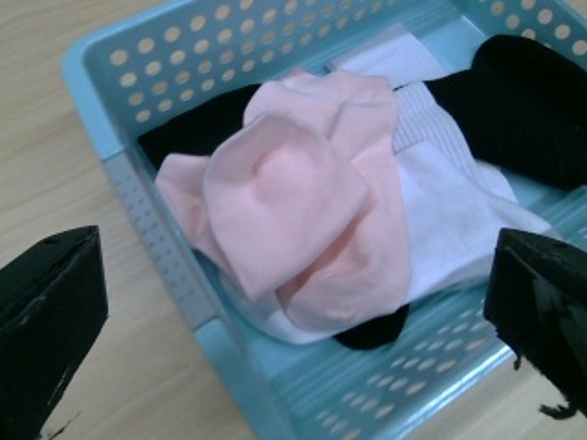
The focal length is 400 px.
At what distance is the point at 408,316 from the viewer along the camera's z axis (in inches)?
9.05

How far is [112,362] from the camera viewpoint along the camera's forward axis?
20.8cm

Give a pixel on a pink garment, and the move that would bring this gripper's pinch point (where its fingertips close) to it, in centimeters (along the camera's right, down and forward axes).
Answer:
[301, 195], offset (0.4, -2.0, 9.5)

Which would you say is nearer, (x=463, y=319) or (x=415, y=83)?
(x=463, y=319)

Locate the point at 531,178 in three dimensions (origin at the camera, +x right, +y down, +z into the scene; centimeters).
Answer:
(15.1, -2.6, 26.8)

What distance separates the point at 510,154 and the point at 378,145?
8.0 centimetres

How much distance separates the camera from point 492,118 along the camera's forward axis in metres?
0.250

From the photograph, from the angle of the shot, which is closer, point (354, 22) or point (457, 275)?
point (457, 275)

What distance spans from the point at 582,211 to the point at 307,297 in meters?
0.188

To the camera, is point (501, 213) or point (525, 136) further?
point (525, 136)

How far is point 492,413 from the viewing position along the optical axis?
0.220m

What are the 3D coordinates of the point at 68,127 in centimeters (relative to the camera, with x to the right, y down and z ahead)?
(-15.1, -6.2, 25.4)

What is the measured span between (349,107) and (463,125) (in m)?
0.069

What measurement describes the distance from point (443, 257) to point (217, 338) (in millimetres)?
139

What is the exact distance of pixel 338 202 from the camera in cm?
20.9

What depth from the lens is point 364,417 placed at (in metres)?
0.158

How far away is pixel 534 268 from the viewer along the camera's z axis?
0.258ft

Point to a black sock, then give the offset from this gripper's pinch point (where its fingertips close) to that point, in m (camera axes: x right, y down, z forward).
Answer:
[523,110], offset (0.142, -0.075, 0.144)

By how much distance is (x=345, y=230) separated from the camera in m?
0.215
